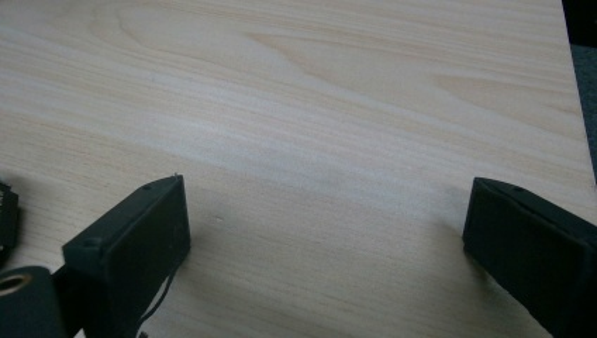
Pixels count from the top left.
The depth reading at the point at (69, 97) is 0.129 m.
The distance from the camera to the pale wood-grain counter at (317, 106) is 0.126 m.
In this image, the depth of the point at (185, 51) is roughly 0.141 m.
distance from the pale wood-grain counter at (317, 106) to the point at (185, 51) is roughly 0.068 m
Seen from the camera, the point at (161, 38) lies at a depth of 0.146 m.
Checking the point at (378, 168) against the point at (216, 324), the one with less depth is the point at (216, 324).
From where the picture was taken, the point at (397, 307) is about 0.090 m away.
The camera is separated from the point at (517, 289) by 0.071 m.
